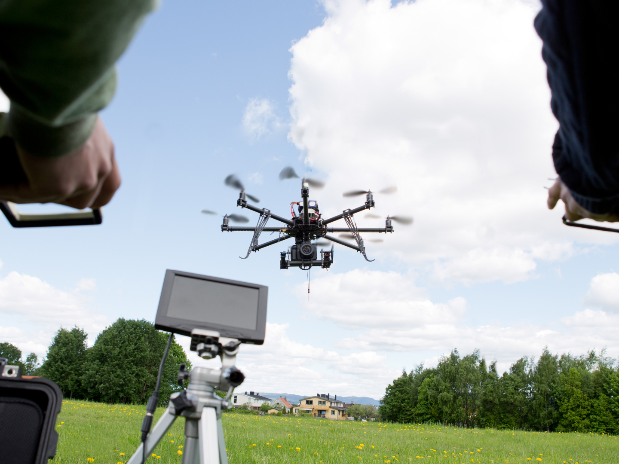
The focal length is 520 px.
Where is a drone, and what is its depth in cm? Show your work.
Location: (305, 224)
Edge pixels: (203, 211), (409, 223)
Size in pixels = √((409 − 203)² + (223 − 211)²) = 206 px
True size ≈ 107.3 cm
Distance from the camera = focal length × true size / size in pixels = 520 × 107.3 / 206 = 270.9 cm
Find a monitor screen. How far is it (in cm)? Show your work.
Location: (212, 306)
Edge pixels: (160, 298), (265, 314)
Size in pixels = √((265 − 160)² + (314 − 298)²) = 106 px
True size ≈ 17.6 cm
Distance from the camera = focal length × true size / size in pixels = 520 × 17.6 / 106 = 86.3 cm
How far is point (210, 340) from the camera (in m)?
0.843
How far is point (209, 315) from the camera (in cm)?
86.4
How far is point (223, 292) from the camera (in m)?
0.880
